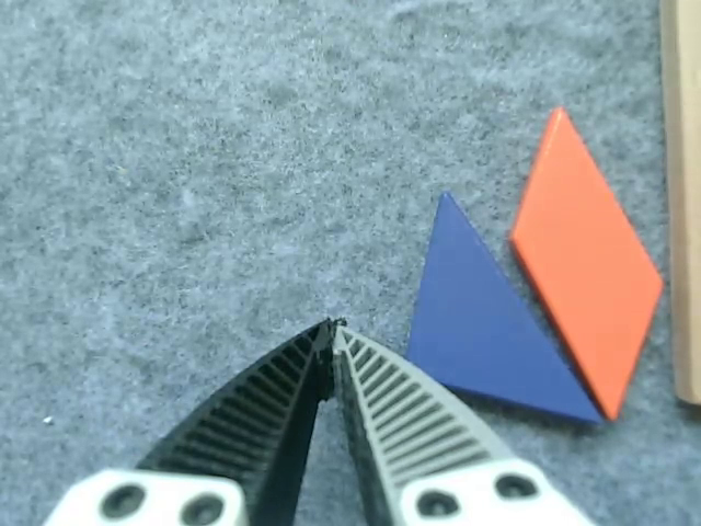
Estimate depth: the dark blue triangle at column 477, row 318. Tell me briefly.
Answer:
Estimated at 0.12 m.
depth from camera for the orange parallelogram at column 587, row 258
Tell me briefly.
Answer:
Approximately 0.11 m.
The spot at column 73, row 76 — depth? Tell me briefly.
Answer:
Maybe 0.15 m.
Calculate the distance from the orange parallelogram at column 587, row 258 to the dark blue triangle at column 477, row 318. Tell me briefly.
Answer:
Roughly 0.03 m.
Of the spot at column 207, row 44 and the spot at column 678, row 416, which has the smaller depth? Tell me briefly.
Answer:
I'd say the spot at column 678, row 416.
Estimate the camera's range to the spot at column 494, row 98. Tell me briefly.
Answer:
Approximately 0.13 m.
the camera and the spot at column 404, row 492 less than 0.04 m apart? Answer yes or no.
Answer:
no
